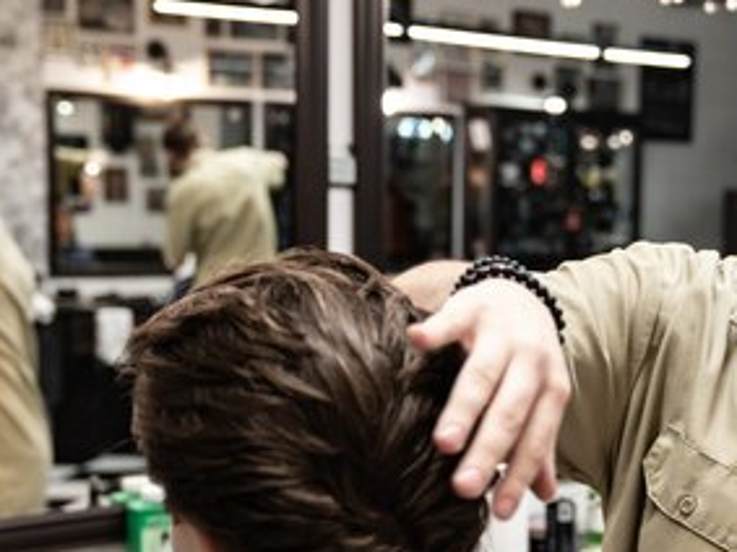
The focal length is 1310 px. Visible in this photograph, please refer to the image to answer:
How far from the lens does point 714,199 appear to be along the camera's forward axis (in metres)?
3.81

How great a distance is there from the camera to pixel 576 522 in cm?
298

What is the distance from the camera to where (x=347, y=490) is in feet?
3.16

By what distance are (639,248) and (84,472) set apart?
163cm

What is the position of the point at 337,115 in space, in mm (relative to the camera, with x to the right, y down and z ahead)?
(-62, -335, 2807)

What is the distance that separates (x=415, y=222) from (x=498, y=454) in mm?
2306

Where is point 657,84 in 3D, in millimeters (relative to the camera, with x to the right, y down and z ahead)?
(794, -529, 3578)

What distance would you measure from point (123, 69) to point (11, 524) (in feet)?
3.64

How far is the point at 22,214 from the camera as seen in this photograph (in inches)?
118

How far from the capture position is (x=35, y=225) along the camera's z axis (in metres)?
3.04

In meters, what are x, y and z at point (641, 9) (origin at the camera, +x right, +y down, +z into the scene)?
(0.69, -0.68, 3.29)

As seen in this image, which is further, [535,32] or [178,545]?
[535,32]

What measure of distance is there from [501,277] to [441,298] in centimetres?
6

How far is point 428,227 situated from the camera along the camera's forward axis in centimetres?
321

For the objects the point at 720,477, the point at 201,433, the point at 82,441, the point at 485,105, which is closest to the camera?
the point at 201,433

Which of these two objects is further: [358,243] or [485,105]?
[485,105]

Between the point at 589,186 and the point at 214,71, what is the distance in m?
1.22

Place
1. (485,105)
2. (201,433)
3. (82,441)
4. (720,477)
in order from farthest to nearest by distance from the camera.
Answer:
(485,105) → (82,441) → (720,477) → (201,433)

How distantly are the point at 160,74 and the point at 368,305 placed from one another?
2.16 m

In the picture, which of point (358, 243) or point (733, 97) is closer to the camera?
point (358, 243)

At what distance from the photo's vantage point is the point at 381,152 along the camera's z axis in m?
2.86

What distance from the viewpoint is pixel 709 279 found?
142cm

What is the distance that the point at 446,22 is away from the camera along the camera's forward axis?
3041mm
